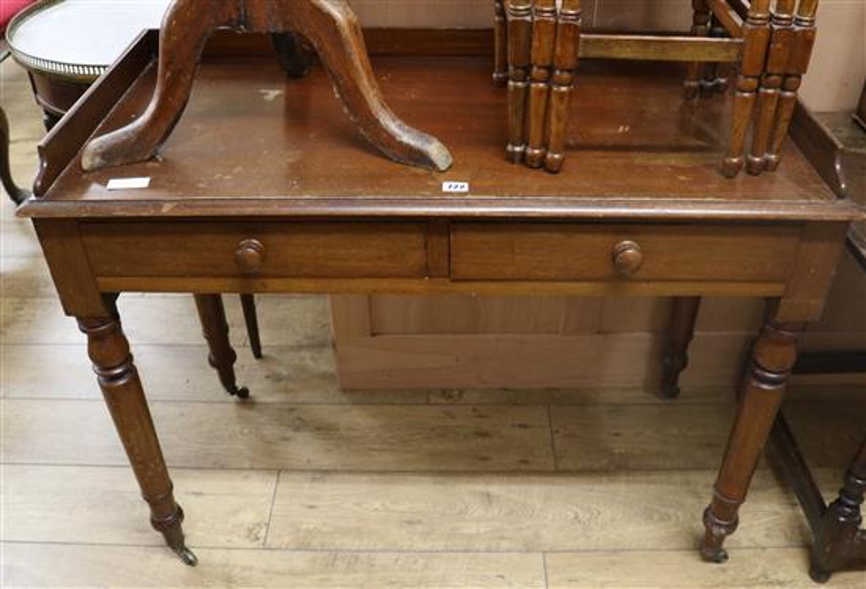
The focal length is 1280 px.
Operator: How far away does the turned table leg at (136,426) sit from the point where this was shot in centimeters? Return JSON.
Robot: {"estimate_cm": 185}
Operator: Let me know the depth of the drawer at (624,251). Report lengths in centimeters. Return JSON.
Robot: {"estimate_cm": 164}
Operator: Depth estimate for the surface at (299,70), please. Report lengths in centimeters. Return JSON.
Robot: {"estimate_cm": 188}
Operator: Which of the surface at (263,270) and the surface at (709,381) is at the greater distance from the camera? Return JSON.
Robot: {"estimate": "surface at (709,381)"}
Operator: The surface at (715,402) is less than 100 centimetres from camera, true? Return JSON.
Robot: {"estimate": false}
